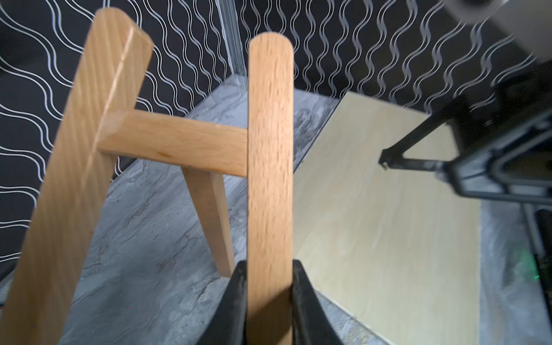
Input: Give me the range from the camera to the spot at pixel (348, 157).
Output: 41.1 cm
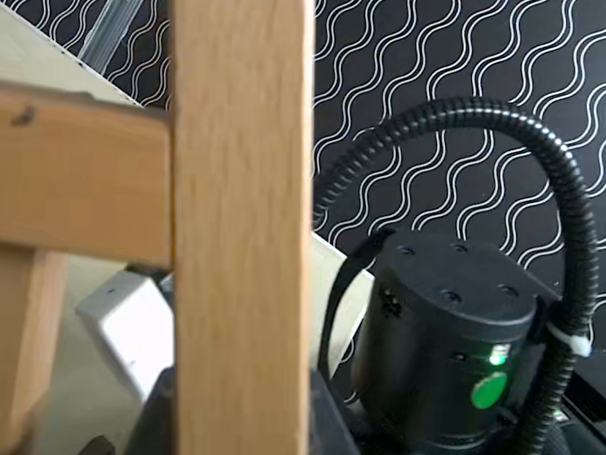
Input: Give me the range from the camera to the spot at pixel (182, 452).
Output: 7.5 cm
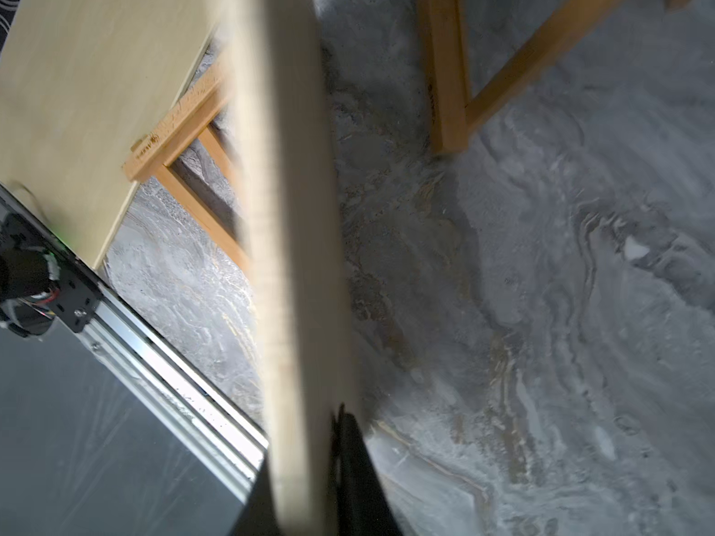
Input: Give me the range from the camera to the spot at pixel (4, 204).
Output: 39.5 cm
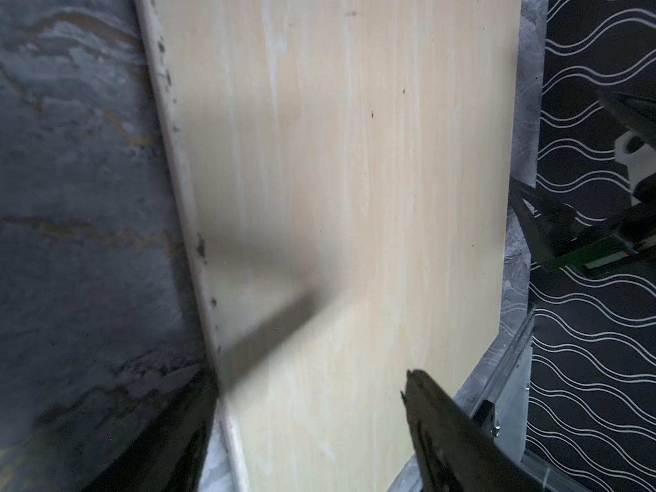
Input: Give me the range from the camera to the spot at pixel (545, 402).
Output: 50.7 cm
